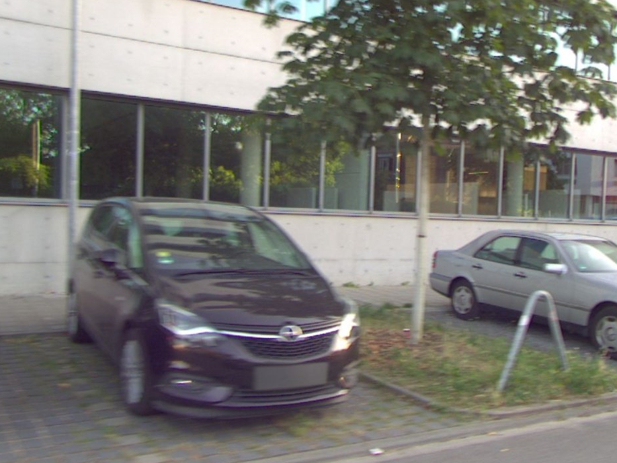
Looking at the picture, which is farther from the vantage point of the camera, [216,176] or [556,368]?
[216,176]

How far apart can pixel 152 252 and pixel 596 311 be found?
5638mm

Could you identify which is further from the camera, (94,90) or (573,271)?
(94,90)

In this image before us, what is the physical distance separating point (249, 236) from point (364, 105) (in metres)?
1.87

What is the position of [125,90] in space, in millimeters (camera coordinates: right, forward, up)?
(-3054, 10942, 2263)

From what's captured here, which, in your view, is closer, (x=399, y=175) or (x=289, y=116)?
(x=289, y=116)

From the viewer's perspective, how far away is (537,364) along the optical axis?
6484mm

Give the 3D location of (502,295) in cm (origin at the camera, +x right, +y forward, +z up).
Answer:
(280, 941, -90)

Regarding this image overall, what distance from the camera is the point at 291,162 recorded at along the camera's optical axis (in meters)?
7.60

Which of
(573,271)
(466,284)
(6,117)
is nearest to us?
(573,271)

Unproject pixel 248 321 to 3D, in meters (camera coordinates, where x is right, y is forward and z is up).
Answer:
(-0.42, 4.60, -0.61)

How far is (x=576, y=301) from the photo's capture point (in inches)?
323

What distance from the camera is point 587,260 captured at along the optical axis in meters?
8.62

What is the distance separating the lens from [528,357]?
22.4 ft

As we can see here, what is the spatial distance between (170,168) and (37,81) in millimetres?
5660

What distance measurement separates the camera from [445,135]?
817cm

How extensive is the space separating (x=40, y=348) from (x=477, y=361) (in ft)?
15.2

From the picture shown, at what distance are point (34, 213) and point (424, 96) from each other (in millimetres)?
6424

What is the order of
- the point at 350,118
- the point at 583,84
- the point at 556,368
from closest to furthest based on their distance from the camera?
the point at 556,368
the point at 350,118
the point at 583,84

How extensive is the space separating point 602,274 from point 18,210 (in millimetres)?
8494

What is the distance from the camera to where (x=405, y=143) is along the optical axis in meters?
6.90

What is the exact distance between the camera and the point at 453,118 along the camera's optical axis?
673 centimetres

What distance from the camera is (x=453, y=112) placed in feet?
24.4
